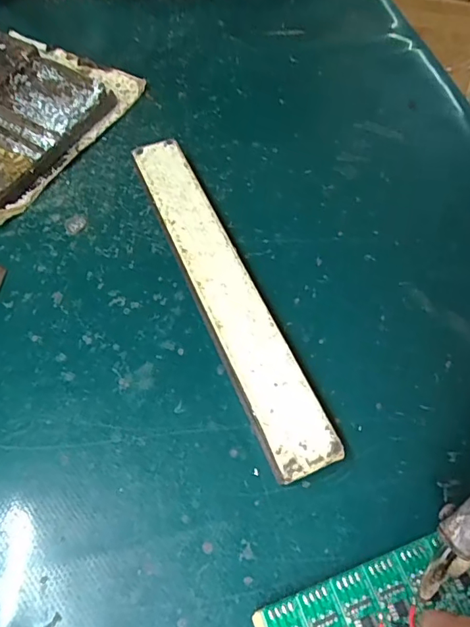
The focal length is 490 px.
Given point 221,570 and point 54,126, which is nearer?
point 221,570

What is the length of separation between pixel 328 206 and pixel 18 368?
18.7 cm

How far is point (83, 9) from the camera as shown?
15.01 inches

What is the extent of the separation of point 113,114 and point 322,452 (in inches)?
9.88

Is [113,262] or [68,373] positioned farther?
[113,262]

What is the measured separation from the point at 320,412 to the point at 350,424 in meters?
0.03

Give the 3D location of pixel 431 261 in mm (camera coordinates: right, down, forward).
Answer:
(105, -28, 263)

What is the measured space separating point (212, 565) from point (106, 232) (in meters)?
0.18

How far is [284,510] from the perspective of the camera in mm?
200

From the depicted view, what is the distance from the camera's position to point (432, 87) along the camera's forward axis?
349mm

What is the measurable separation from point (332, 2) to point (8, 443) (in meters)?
0.40

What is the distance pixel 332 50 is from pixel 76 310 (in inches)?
10.61

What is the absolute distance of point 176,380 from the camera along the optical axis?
0.752 ft

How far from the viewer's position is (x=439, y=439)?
21.6 centimetres

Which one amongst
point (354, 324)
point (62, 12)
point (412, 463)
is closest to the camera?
point (412, 463)

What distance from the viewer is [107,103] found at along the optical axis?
323 mm

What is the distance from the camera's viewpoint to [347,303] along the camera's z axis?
252mm

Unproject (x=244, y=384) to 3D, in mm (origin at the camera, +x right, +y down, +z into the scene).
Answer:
(4, 30, 210)

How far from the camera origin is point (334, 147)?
310mm

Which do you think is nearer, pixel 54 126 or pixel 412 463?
pixel 412 463

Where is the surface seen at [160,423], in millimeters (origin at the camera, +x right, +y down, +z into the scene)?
(-33, 49, 219)

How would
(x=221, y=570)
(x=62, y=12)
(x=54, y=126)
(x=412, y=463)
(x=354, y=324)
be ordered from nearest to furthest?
(x=221, y=570), (x=412, y=463), (x=354, y=324), (x=54, y=126), (x=62, y=12)

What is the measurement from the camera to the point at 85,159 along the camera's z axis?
30.3cm
